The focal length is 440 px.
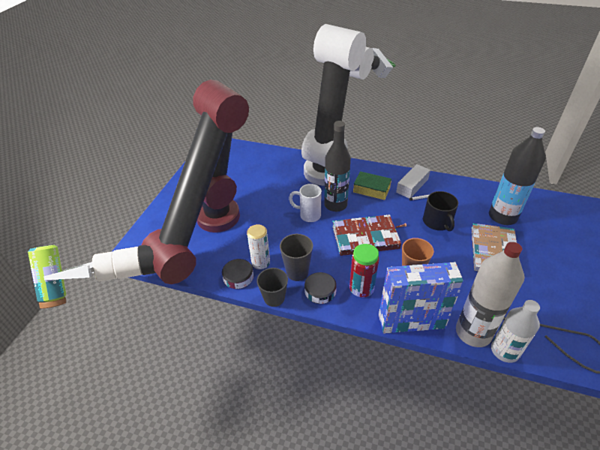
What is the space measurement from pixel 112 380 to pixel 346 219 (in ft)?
3.738

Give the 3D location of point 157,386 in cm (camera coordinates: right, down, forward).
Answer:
(-55.2, 62.5, 170.1)

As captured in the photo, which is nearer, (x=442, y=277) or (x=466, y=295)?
(x=442, y=277)

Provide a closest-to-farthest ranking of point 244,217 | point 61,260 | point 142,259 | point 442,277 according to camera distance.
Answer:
1. point 442,277
2. point 142,259
3. point 244,217
4. point 61,260

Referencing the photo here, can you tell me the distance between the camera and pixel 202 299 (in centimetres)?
198.7

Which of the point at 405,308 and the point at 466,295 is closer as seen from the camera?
the point at 405,308

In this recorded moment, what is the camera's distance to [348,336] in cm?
183.7

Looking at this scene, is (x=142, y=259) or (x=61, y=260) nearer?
(x=142, y=259)

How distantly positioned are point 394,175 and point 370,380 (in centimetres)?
79.4

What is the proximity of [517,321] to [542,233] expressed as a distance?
19.38 inches

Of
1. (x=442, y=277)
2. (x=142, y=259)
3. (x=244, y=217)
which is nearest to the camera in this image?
(x=442, y=277)

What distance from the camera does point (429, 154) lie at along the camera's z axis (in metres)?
2.720

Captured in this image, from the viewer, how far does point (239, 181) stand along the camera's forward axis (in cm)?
153.1

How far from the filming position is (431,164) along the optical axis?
2.650 m

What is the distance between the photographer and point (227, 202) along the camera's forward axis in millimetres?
1313

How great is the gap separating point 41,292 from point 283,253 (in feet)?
1.971

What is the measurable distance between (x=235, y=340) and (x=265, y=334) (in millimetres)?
130

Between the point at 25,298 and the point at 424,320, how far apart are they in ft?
5.505

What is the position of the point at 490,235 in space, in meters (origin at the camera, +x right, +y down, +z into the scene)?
(0.562, 0.030, 1.301)

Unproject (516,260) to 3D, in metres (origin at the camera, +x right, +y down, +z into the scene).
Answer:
(0.434, 0.071, 0.882)

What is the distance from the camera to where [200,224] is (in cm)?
135.4

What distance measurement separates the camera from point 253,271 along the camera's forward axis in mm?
1224

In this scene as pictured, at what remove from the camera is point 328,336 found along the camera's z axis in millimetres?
1839
